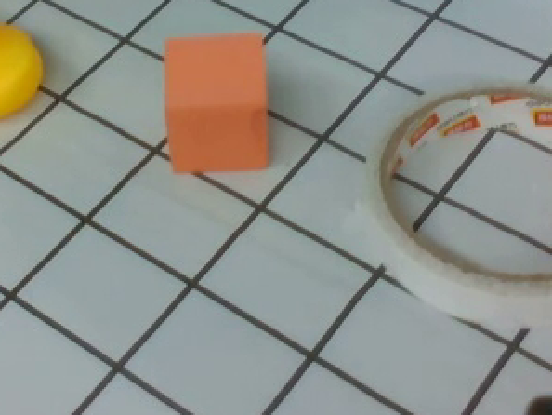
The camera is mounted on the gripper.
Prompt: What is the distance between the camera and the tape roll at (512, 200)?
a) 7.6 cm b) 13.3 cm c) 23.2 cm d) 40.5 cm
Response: d) 40.5 cm

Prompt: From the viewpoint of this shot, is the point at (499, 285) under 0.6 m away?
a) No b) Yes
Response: b) Yes

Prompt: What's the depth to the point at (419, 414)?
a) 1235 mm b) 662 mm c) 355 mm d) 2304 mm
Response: c) 355 mm

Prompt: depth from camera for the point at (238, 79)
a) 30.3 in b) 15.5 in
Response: b) 15.5 in

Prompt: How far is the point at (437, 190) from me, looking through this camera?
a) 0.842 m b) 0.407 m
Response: b) 0.407 m

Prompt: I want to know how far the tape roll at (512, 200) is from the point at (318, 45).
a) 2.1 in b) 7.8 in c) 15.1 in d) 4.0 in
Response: d) 4.0 in

